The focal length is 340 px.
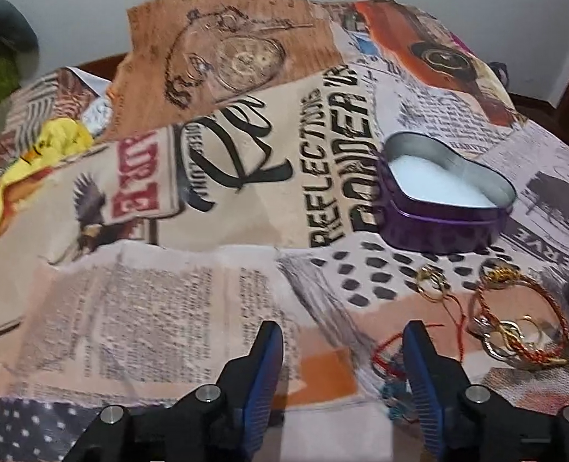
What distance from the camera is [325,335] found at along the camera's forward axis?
15.3 cm

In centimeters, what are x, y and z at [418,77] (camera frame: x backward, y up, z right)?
(-56.5, 30.3, 24.9)

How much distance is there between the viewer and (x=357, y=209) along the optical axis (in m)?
0.213

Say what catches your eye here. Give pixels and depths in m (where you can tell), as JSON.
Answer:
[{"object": "yellow cloth", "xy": [15, 178]}, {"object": "bedspread", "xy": [151, 244], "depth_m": 0.202}, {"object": "gold ring", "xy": [430, 283]}, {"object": "red cord charm", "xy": [394, 364]}, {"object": "open purple heart-shaped tin", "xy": [443, 200]}]

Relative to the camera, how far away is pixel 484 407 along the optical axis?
0.203ft

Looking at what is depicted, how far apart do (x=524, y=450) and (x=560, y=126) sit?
242.8 cm

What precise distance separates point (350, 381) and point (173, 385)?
0.271ft

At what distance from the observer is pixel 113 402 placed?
0.135 m

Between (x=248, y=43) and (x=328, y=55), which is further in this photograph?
(x=248, y=43)

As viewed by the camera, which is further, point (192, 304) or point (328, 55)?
point (328, 55)

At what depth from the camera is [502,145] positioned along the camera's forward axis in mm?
296

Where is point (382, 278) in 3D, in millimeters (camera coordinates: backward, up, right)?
(-168, -25, 51)

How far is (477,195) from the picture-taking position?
20.2 cm

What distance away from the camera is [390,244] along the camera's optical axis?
0.190 meters

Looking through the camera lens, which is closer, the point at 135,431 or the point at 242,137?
the point at 135,431

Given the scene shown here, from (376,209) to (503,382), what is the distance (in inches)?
5.09

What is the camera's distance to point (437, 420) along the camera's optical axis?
6.5cm

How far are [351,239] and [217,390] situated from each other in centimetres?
13.4
